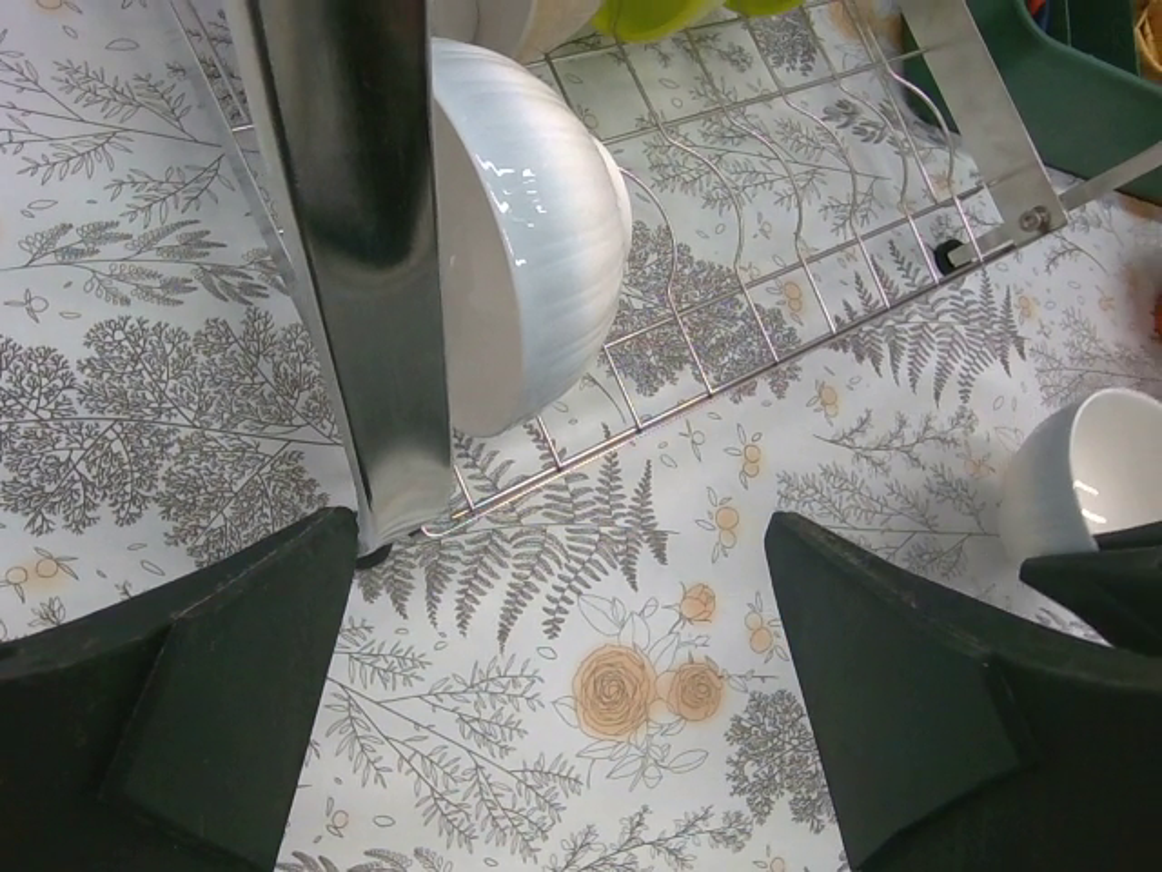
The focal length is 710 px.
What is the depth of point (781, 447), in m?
0.366
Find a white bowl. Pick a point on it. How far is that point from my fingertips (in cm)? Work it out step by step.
Where the fingertips would meet: pixel (560, 529), depth ≈ 14.9 cm
White bowl: pixel (527, 237), depth ≈ 17.1 cm
Ahead = object depth − fingertip depth = 17.1 − 14.9 = 2.2 cm
Right of the fingertips ≈ -0.8 cm
Down from the fingertips ≈ -6.7 cm
Straight-line distance = √(ahead² + right² + down²) = √(2.2² + (-0.8)² + (-6.7)²) = 7.1 cm
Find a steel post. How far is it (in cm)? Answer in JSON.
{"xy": [354, 273], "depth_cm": 9.9}
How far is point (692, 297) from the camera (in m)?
0.362
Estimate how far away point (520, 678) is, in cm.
30.0
